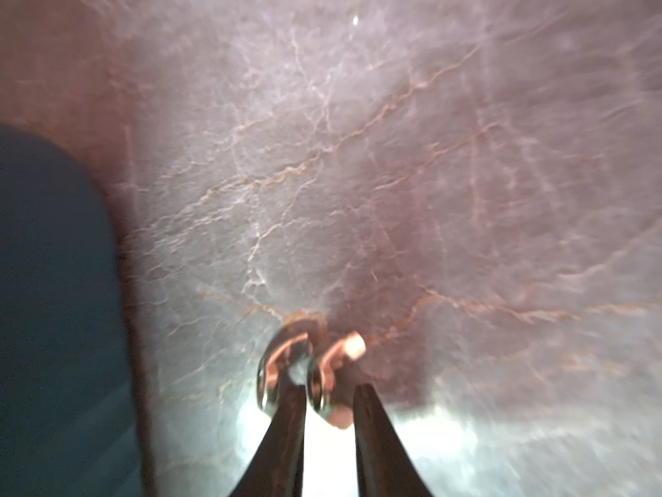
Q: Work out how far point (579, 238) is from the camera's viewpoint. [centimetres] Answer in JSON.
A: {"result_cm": 9.2}
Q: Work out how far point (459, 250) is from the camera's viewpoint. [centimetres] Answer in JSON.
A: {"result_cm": 9.6}
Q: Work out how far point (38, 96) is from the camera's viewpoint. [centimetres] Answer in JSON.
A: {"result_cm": 10.7}
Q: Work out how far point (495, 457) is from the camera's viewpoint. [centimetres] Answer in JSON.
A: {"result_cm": 10.0}
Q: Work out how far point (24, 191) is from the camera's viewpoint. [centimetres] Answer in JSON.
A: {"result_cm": 7.2}
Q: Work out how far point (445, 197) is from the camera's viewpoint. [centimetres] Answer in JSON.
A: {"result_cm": 9.5}
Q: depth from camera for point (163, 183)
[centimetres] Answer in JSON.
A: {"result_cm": 10.5}
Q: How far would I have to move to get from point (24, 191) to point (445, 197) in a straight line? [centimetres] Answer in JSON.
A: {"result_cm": 12.3}
